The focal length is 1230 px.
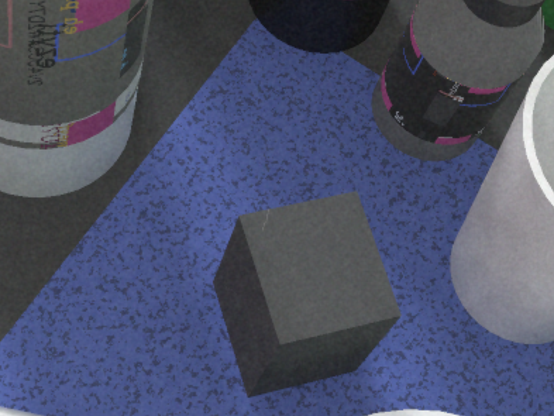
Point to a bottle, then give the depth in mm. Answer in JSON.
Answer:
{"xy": [464, 50], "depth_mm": 440}

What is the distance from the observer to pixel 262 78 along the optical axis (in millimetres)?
506

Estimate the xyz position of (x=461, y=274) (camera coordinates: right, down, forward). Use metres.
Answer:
(0.070, 0.025, 0.470)

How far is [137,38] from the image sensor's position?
401mm

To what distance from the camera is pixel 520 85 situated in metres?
0.530

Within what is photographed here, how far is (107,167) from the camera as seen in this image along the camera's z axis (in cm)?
47.3

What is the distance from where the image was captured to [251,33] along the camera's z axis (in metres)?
0.514

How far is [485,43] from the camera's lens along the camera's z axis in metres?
0.436

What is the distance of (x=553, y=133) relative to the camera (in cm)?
45.2

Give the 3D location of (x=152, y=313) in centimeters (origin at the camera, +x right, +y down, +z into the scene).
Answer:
(-4.6, 3.9, 45.4)

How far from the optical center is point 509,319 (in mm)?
457
